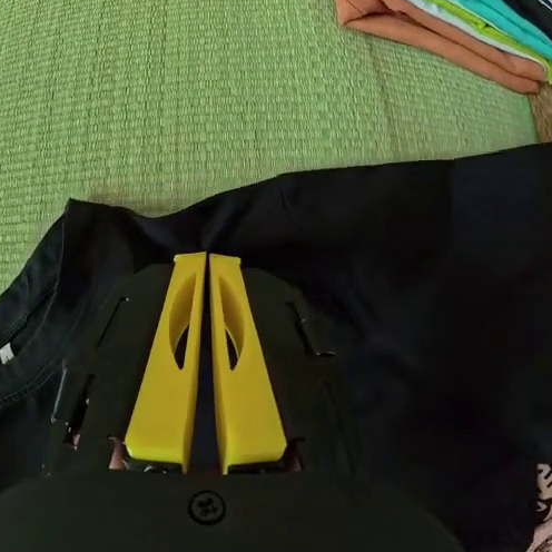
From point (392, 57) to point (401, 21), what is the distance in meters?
0.040

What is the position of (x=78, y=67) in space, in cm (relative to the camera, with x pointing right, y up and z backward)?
(-17.8, 20.1, -21.2)

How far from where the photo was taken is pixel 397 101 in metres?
0.266

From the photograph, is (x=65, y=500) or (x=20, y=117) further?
(x=20, y=117)

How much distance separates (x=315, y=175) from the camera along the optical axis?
237mm

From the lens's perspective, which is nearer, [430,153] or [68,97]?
[68,97]

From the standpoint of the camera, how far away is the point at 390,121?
0.262 meters

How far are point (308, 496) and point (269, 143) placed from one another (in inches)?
9.66

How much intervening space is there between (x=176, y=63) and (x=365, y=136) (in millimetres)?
182

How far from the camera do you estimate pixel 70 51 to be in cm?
21.0

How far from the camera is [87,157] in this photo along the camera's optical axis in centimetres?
21.9

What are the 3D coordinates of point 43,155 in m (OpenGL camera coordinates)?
(-0.201, 0.108, -0.209)

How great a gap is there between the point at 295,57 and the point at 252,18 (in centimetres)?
6.3

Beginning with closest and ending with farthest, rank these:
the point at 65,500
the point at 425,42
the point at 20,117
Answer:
the point at 65,500 → the point at 20,117 → the point at 425,42

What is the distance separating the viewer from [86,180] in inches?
8.64

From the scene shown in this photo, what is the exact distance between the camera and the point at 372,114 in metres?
0.258

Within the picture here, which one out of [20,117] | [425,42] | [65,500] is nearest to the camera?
[65,500]

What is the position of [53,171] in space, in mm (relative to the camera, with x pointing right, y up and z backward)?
(-188, 91, -212)

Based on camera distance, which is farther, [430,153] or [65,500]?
[430,153]

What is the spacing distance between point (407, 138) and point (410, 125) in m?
0.016

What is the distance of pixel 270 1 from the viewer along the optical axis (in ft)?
0.796

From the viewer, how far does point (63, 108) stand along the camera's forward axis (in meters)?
0.211

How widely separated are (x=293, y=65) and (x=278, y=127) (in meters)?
0.068
